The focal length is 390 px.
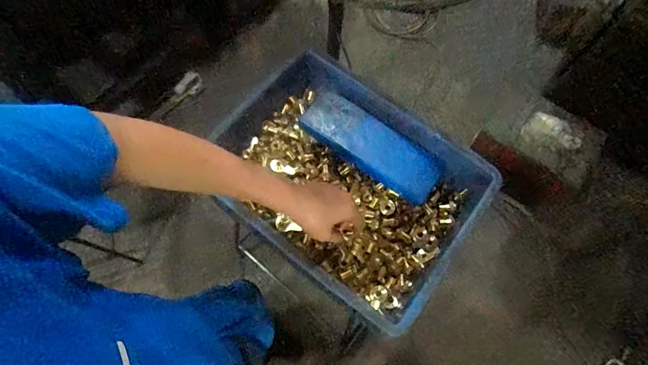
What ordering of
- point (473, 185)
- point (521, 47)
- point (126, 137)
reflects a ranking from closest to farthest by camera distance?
1. point (126, 137)
2. point (473, 185)
3. point (521, 47)

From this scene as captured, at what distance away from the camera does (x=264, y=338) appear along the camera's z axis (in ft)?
1.993

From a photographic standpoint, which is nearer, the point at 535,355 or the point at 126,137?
the point at 126,137

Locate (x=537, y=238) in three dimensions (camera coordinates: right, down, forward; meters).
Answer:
(0.745, 0.195, 1.361)

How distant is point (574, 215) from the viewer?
130.8cm

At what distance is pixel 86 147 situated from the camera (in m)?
0.291

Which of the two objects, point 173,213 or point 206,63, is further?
point 173,213

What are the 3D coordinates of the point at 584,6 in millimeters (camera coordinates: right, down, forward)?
(1049, -707, 1566)

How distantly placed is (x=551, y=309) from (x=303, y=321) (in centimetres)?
81.9

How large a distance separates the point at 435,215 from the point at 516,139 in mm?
867

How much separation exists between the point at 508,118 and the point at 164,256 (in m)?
1.292

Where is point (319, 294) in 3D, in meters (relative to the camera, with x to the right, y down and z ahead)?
(-0.013, 0.365, 1.267)

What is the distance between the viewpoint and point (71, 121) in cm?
28.5

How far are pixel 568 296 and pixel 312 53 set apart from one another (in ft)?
3.863

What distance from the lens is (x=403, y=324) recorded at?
521 millimetres

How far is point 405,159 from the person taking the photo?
66.5 cm

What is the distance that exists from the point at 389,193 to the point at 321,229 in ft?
0.688

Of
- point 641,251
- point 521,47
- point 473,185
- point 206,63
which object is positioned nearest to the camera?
point 206,63

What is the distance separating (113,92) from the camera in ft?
1.639

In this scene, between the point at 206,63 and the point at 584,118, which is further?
the point at 584,118

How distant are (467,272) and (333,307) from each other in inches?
20.40

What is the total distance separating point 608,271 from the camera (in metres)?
1.229

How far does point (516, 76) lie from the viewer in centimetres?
171.6
